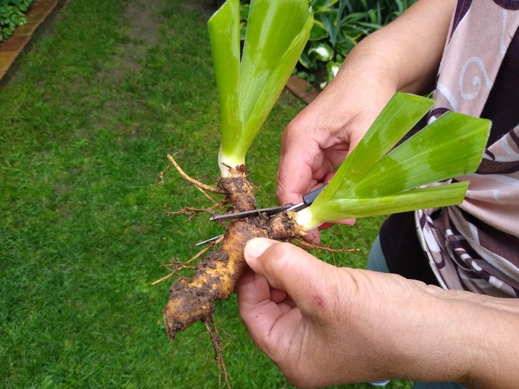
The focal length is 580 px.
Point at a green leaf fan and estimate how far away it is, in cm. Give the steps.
Location: (401, 164)
Edge pixels: (296, 220), (489, 120)
Apparent size = sqrt((489 - 296)^2 + (220 - 120)^2) = 217 px
True size ≈ 13.0 cm
Depth = focal length * true size / apparent size = 580 * 13.0 / 217 = 34.7 cm
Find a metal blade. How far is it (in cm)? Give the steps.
Location: (252, 213)
Edge pixels: (209, 219), (293, 205)
Apparent size = sqrt((293 - 209)^2 + (219 - 205)^2) = 85 px
True size ≈ 5.8 cm
Depth = focal length * true size / apparent size = 580 * 5.8 / 85 = 39.6 cm
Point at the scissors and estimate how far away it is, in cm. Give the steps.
Location: (268, 211)
Edge pixels: (195, 244), (325, 186)
Apparent size = sqrt((325 - 195)^2 + (244 - 186)^2) = 142 px
True size ≈ 10.0 cm
Depth = focal length * true size / apparent size = 580 * 10.0 / 142 = 40.8 cm
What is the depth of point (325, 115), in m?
0.41
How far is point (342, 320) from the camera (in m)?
0.31
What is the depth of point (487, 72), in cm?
37.3
